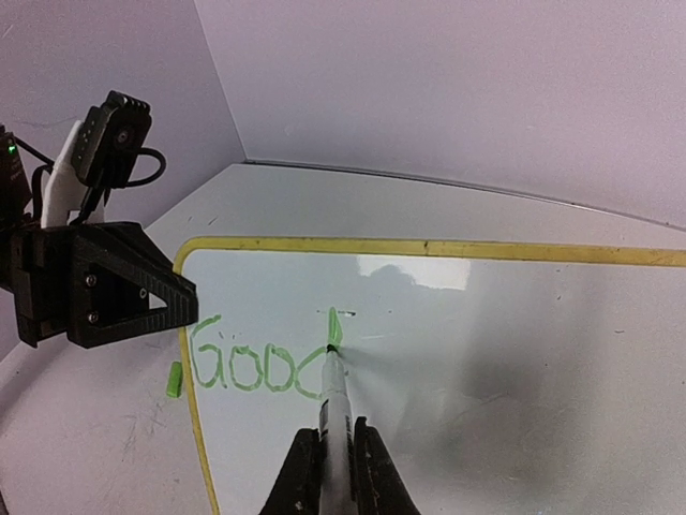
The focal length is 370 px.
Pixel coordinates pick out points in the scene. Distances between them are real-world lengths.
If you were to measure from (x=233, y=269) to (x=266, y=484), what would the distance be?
118 mm

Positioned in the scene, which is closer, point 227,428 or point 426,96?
point 227,428

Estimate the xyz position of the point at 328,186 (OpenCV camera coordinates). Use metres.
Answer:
(-0.009, -0.117, 0.611)

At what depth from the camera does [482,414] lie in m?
0.124

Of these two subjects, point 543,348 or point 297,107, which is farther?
point 297,107

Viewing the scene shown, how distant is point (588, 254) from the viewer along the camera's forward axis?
0.102 meters

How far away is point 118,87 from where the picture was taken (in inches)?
22.06

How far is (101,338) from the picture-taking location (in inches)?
6.81

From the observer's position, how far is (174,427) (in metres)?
0.309

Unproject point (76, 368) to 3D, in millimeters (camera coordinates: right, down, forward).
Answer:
(-343, 150, 397)

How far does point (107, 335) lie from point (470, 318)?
0.589 ft

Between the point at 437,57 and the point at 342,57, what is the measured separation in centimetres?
16.6

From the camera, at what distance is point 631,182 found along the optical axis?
1.298ft

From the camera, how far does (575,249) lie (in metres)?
0.104

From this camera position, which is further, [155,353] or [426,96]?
[426,96]

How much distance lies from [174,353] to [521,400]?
1.222ft

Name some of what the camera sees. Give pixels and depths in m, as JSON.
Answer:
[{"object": "green marker", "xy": [334, 398], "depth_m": 0.111}]

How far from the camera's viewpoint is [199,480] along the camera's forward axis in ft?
0.863
